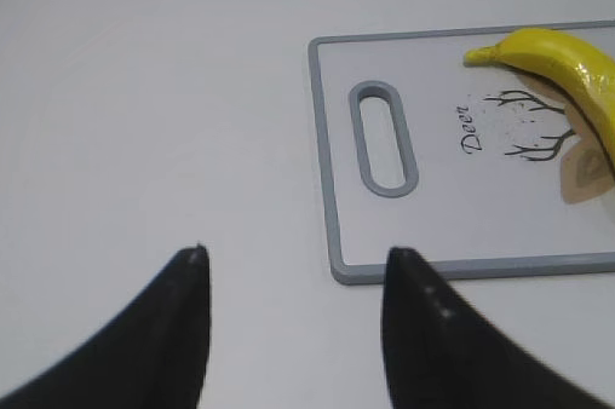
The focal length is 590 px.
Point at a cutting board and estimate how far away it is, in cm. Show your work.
Location: (493, 179)
Edges: (320, 163), (601, 146)
Apparent span = sqrt((601 - 320)^2 + (163 - 146)^2) = 282 px
Real span ≈ 19.9 cm
Distance = focal length * real span / apparent span = 590 * 19.9 / 282 = 41.6 cm
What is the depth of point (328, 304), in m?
0.36
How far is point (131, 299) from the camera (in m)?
0.37
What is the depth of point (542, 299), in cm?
36.2
